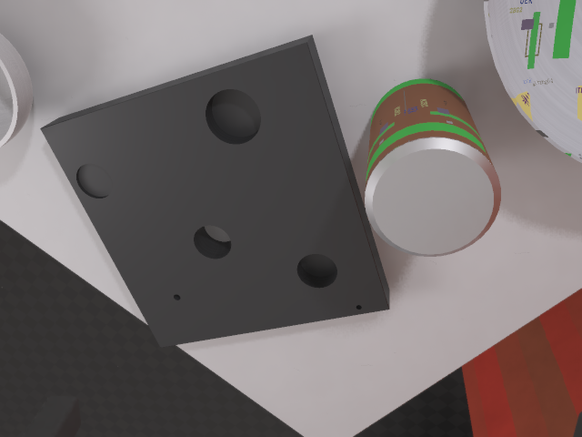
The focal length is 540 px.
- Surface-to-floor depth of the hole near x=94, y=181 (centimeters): 0.3 cm
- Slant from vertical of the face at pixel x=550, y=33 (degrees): 52 deg
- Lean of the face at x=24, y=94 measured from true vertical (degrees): 6 deg
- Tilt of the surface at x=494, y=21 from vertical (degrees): 24 deg
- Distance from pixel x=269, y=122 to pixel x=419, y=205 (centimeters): 13.4 cm
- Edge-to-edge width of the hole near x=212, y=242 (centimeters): 3.0 cm
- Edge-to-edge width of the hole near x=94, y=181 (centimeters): 2.9 cm
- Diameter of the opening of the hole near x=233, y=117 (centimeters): 3.8 cm
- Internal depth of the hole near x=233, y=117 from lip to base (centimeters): 1.5 cm
